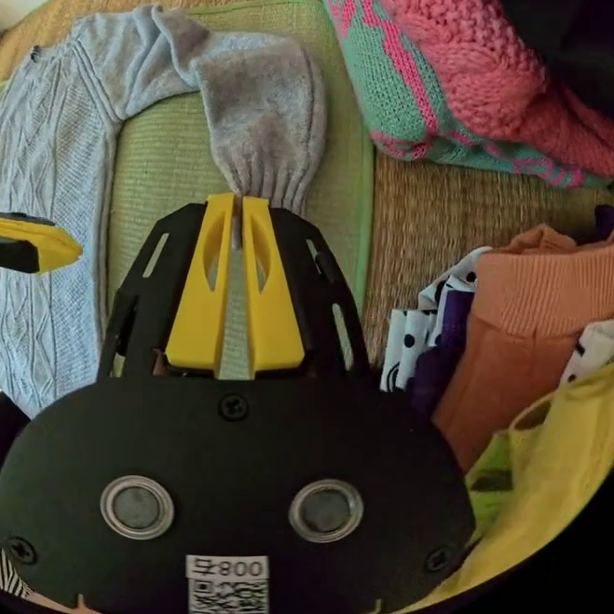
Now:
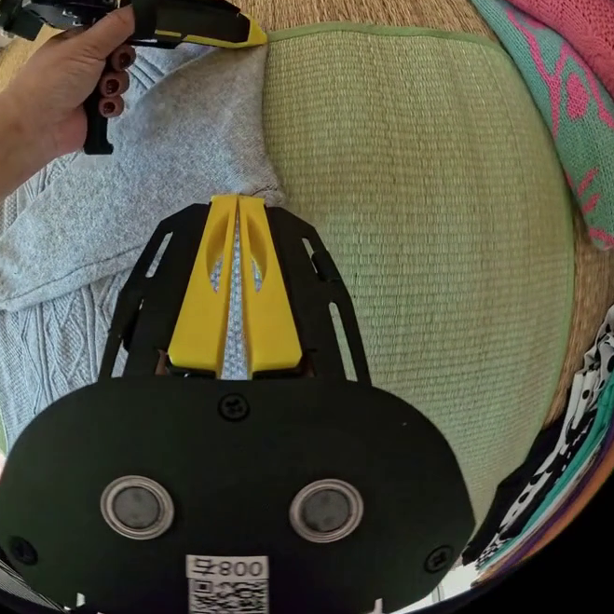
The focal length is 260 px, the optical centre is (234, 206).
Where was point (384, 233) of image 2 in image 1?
[169, 137]
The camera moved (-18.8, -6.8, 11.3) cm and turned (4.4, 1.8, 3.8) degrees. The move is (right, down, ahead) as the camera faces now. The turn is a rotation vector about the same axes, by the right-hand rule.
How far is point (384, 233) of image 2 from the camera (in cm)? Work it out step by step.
Same point in image 1: (169, 137)
Lens distortion: too large to triangulate
Estimated depth ~ 16.4 cm
